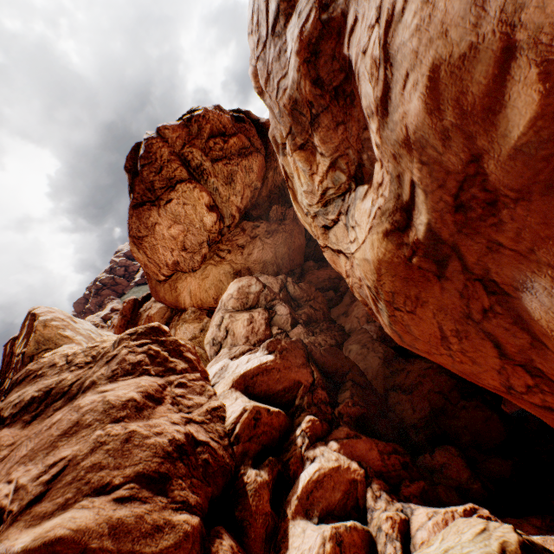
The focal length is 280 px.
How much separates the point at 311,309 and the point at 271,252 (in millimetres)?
9933

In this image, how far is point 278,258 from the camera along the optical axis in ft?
130

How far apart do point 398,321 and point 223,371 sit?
45.7 ft

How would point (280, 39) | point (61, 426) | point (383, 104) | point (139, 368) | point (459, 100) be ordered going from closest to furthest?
1. point (459, 100)
2. point (383, 104)
3. point (280, 39)
4. point (61, 426)
5. point (139, 368)

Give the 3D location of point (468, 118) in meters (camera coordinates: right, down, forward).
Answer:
(3.18, -2.63, 4.59)

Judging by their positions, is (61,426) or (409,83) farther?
(61,426)

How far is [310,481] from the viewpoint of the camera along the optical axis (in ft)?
43.2

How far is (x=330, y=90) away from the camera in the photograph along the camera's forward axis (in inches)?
359

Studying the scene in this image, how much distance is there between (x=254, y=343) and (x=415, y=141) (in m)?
25.0

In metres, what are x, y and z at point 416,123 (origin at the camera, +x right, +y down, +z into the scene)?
(2.90, -3.19, 5.75)

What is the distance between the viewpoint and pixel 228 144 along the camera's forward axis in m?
30.1

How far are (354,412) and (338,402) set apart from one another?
4.67 feet

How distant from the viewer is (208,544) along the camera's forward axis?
34.0ft

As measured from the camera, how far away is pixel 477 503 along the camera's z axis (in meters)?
14.8

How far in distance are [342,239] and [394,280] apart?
14.5 ft

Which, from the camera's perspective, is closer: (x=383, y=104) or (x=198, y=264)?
(x=383, y=104)

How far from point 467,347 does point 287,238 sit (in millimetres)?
32808

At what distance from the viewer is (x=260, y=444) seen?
14891 mm

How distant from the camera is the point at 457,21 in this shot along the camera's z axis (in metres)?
4.05

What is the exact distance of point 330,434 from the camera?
15.4m

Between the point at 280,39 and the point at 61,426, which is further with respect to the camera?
the point at 61,426

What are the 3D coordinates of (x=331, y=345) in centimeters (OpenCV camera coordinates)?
(548, 697, 2806)

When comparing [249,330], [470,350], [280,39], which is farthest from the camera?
[249,330]
